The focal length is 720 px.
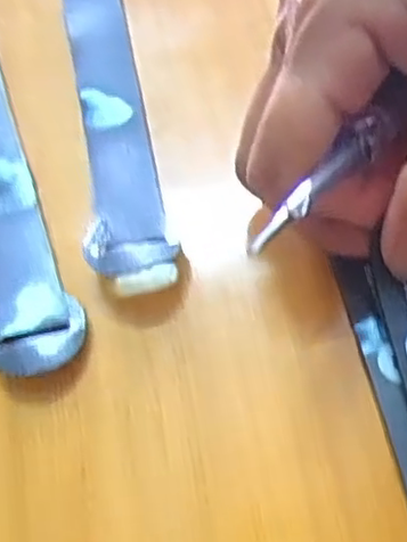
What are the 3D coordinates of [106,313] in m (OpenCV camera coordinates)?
(-0.027, 0.013, 0.213)

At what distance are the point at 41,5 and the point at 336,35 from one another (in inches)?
5.67

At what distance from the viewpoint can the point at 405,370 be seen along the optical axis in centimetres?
18.5

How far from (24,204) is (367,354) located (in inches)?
4.51

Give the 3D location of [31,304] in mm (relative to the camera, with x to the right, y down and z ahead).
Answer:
(-48, 10, 212)

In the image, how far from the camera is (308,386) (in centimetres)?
19.6

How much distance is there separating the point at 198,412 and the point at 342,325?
4.7 centimetres

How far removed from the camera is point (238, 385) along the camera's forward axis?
198 mm

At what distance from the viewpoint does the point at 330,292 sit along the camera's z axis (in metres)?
0.20

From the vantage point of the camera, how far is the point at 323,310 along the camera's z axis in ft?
0.66

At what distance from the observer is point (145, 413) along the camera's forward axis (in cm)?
19.7

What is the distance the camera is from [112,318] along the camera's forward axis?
0.695 feet

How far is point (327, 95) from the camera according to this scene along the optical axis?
175 mm

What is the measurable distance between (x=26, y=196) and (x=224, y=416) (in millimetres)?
94

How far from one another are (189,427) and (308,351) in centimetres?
3.9

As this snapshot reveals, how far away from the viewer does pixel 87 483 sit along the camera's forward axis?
7.52 inches

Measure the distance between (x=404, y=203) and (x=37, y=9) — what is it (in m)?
0.17

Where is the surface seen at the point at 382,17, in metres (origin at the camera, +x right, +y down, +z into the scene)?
(0.041, -0.057, 0.170)
